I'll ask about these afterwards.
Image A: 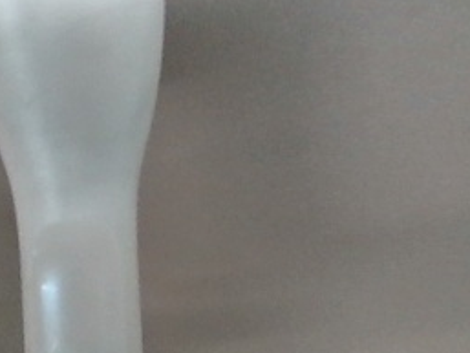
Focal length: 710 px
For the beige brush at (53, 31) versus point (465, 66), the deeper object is point (465, 66).
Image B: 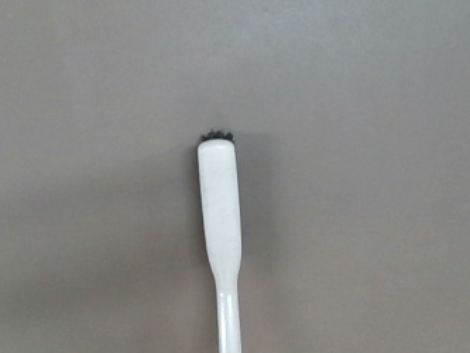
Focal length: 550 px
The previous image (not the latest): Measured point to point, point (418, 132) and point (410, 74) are 0.016 metres apart.
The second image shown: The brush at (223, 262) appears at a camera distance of 0.597 metres.
